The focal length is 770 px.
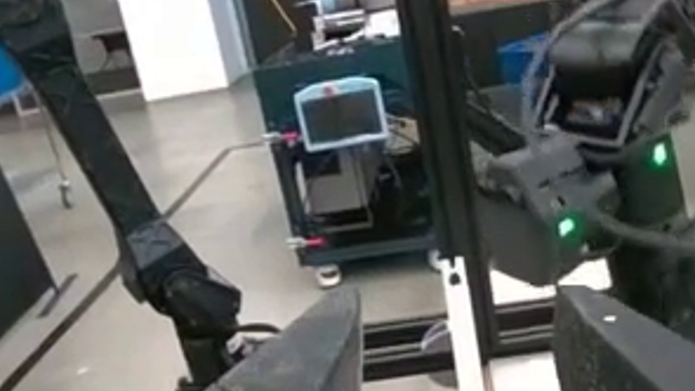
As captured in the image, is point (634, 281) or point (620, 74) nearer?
point (620, 74)

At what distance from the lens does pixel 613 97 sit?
0.437 meters

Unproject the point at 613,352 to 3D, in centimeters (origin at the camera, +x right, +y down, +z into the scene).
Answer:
(2.9, 1.7, 8.3)

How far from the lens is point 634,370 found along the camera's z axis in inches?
3.05

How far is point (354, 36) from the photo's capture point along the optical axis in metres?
2.736

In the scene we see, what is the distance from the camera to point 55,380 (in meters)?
2.701

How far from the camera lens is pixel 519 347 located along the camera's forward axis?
672mm

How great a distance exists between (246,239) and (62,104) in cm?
292.6

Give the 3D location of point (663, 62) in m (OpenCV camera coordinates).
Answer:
(0.183, -0.077, 0.431)

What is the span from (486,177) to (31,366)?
2785 mm

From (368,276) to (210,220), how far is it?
4.274 feet

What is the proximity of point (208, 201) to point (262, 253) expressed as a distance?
1.008 m

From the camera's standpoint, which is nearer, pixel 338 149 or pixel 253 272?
pixel 338 149

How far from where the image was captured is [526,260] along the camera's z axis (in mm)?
440

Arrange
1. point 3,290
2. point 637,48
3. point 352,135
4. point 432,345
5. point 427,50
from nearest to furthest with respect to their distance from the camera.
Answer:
1. point 637,48
2. point 427,50
3. point 432,345
4. point 352,135
5. point 3,290

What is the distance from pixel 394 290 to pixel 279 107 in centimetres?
77.7

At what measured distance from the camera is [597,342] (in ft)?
0.286

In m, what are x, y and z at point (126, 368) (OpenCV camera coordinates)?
(-0.760, 0.597, 2.676)

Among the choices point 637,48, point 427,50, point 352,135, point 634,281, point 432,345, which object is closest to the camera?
point 637,48

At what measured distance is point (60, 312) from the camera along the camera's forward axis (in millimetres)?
3295

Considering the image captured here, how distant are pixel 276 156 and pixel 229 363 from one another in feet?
7.022

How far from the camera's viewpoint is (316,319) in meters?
0.093

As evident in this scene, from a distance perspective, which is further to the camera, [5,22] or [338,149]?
[338,149]
